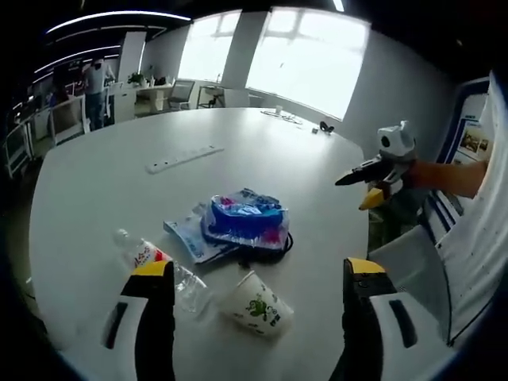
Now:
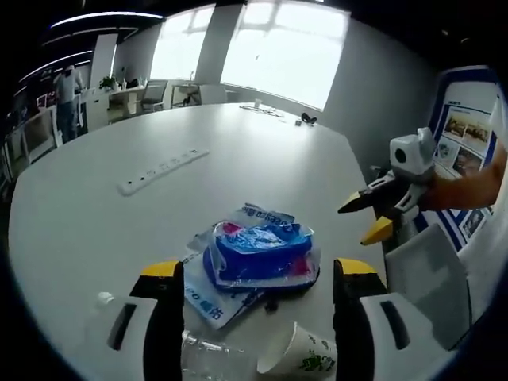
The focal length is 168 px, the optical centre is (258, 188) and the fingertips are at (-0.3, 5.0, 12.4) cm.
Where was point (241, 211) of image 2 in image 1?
[240, 193]
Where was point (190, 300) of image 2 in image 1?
[183, 240]
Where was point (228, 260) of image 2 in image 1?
[217, 219]
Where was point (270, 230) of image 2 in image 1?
[256, 207]
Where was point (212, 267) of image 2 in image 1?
[205, 222]
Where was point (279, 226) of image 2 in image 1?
[264, 205]
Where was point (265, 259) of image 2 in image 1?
[244, 223]
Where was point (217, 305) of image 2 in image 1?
[202, 249]
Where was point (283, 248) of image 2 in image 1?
[259, 217]
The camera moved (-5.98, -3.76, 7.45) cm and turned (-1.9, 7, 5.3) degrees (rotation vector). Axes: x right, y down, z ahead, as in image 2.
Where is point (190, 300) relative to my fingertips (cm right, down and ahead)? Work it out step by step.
In image 1: (183, 240)
Lens distortion: too large to triangulate
Depth by eye: about 14.2 cm
Right of the camera: about -7.4 cm
Down from the camera: about 12.2 cm
Offset = (right, down, depth) - fingertips = (-7.4, 12.2, 14.2) - (-0.3, 5.0, 12.4) = (-7.1, 7.2, 1.8) cm
Between the fingers? no
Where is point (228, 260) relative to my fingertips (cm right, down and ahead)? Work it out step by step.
In image 1: (217, 219)
Lens distortion: too large to triangulate
Depth by eye: about 18.9 cm
Right of the camera: about -3.6 cm
Down from the camera: about 8.7 cm
Offset = (right, down, depth) - fingertips = (-3.6, 8.7, 18.9) - (-0.3, 5.0, 12.4) = (-3.3, 3.7, 6.5) cm
Between the fingers? no
